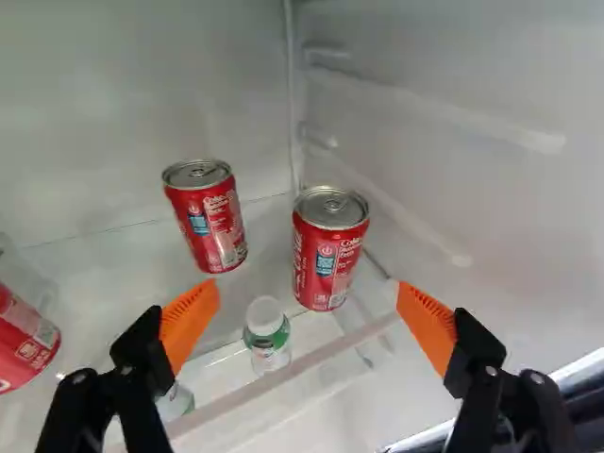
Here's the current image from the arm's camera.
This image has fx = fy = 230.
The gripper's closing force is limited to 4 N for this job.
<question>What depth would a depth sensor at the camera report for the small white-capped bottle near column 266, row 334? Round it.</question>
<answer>Approx. 0.24 m.</answer>
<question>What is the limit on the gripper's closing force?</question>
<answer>4 N</answer>
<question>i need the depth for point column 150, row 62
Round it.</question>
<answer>Approx. 0.23 m.</answer>
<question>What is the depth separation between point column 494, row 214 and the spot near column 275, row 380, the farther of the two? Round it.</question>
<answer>Approx. 0.03 m.</answer>
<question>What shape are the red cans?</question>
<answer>Cylindrical</answer>
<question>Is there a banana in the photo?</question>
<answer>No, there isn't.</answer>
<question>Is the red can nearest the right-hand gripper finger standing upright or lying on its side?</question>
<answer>It is standing upright.</answer>
